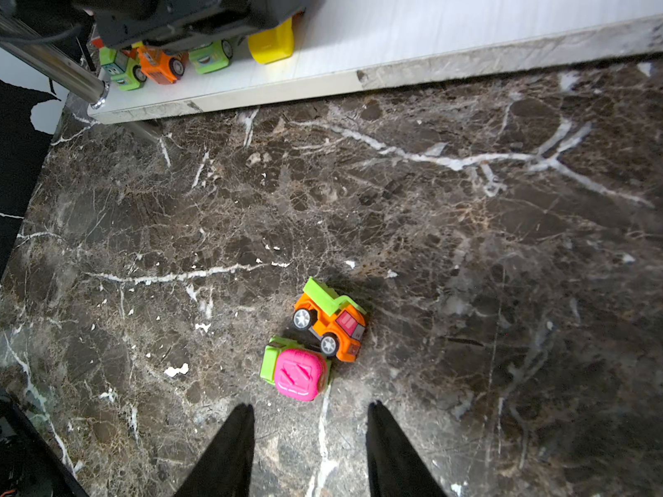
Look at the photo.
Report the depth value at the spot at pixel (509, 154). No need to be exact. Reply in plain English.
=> The spot at pixel (509, 154) lies at roughly 0.18 m from the camera.
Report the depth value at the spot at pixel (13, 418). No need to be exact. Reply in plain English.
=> The spot at pixel (13, 418) lies at roughly 0.31 m from the camera.
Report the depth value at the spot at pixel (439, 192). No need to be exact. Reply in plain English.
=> The spot at pixel (439, 192) lies at roughly 0.19 m from the camera.
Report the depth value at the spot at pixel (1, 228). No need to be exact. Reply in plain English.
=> The spot at pixel (1, 228) lies at roughly 0.45 m from the camera.
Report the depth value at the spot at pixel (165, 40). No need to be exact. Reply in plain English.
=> The spot at pixel (165, 40) lies at roughly 0.14 m from the camera.
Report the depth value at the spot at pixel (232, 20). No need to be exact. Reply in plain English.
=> The spot at pixel (232, 20) lies at roughly 0.12 m from the camera.
